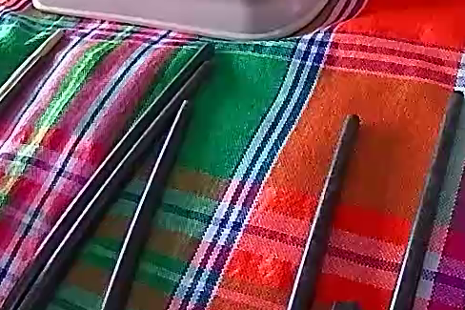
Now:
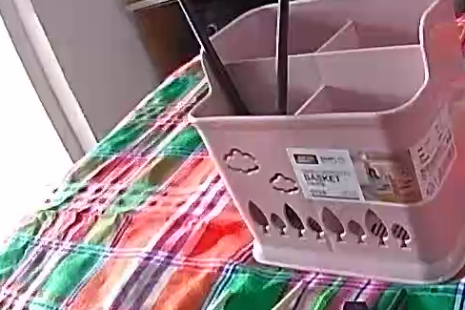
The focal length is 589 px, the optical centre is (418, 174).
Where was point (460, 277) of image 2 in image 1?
[305, 32]
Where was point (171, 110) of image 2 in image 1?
out of view
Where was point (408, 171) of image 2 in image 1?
out of view
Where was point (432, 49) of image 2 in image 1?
out of view
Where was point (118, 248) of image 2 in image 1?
out of view
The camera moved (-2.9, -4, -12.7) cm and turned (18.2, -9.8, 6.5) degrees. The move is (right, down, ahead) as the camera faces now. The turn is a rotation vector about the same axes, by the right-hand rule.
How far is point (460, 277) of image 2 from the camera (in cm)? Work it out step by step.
Match in image 1: (305, 32)
Lens distortion: too large to triangulate
Depth by eye ≈ 32.7 cm
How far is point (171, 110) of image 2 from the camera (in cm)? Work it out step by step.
Match in image 1: out of view, so can't triangulate
Depth by eye ≈ 63.6 cm
